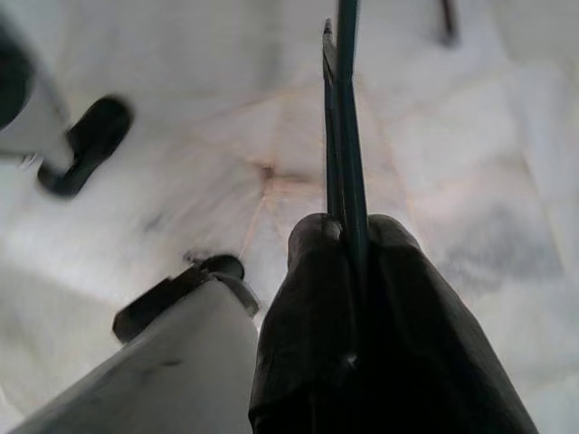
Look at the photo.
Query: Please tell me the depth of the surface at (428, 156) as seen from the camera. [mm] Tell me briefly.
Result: Depth: 644 millimetres.
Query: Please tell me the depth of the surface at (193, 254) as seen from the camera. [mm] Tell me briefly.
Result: The surface at (193, 254) sits about 602 millimetres away.
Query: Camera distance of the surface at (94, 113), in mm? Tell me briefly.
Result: Looks like 557 millimetres.
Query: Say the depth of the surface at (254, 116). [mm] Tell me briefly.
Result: Roughly 612 millimetres.
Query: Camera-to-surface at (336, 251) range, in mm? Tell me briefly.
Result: Roughly 73 millimetres.
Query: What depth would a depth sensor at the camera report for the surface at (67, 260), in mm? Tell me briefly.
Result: 582 millimetres.
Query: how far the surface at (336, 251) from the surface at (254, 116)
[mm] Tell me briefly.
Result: 568 millimetres
